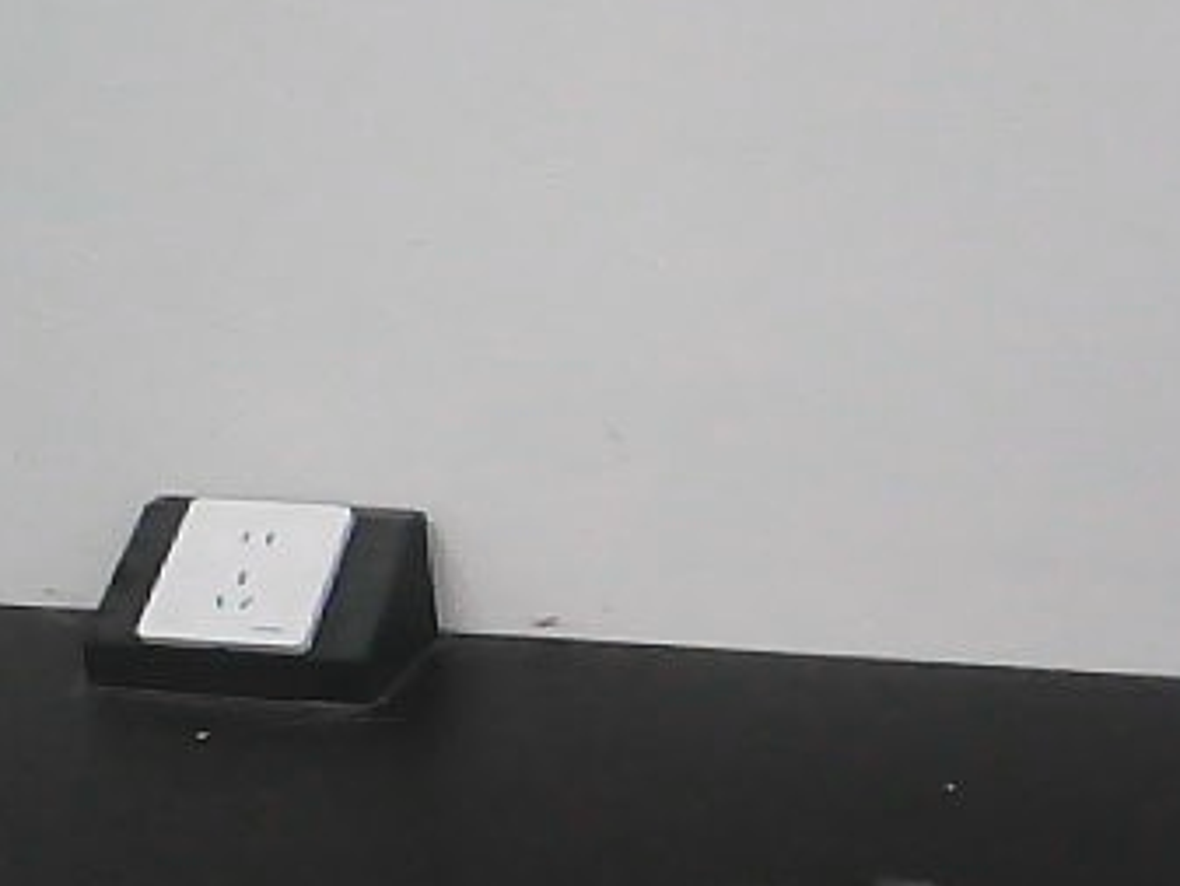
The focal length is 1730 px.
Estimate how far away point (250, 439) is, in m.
0.89
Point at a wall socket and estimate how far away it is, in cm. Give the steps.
Position in the image: (246, 572)
Edges: (162, 570), (333, 580)
Apparent size = √((333 - 162)² + (580 - 570)²) = 171 px
Physical size ≈ 8.8 cm
Distance from the camera = focal length · physical size / apparent size = 1730 · 8.8 / 171 = 89.0 cm
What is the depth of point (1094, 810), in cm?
74.6
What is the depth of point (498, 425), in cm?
86.8
